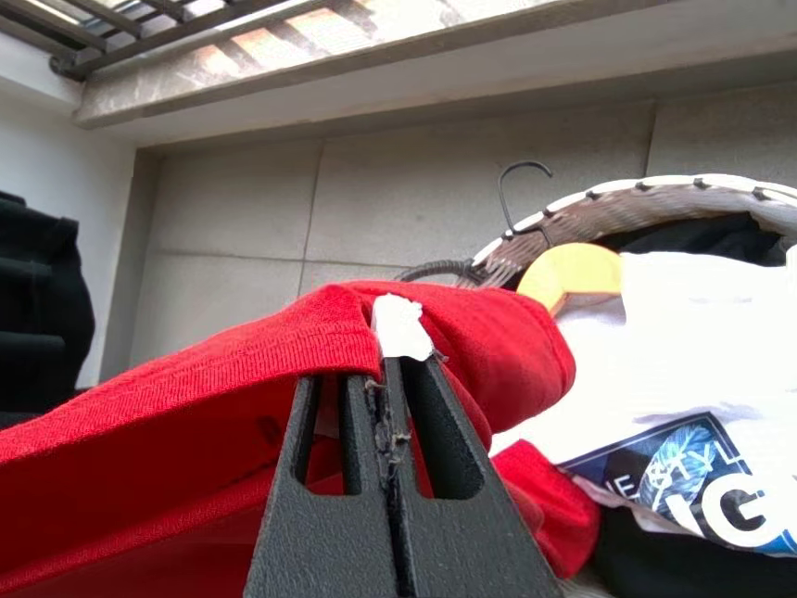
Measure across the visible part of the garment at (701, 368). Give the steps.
Actual span ≈ 20.0 cm
Opposite edges: (701, 256), (701, 535)
Apparent span = 535 - 256 = 279 px
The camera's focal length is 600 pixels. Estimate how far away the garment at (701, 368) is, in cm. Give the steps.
Depth = focal length × actual span / apparent span = 600 × 20.0 / 279 = 43.0 cm
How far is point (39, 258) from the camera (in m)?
0.70
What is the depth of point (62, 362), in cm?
68.7
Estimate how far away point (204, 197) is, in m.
1.40
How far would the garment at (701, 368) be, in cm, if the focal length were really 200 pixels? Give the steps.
Depth = focal length × actual span / apparent span = 200 × 20.0 / 279 = 14.3 cm
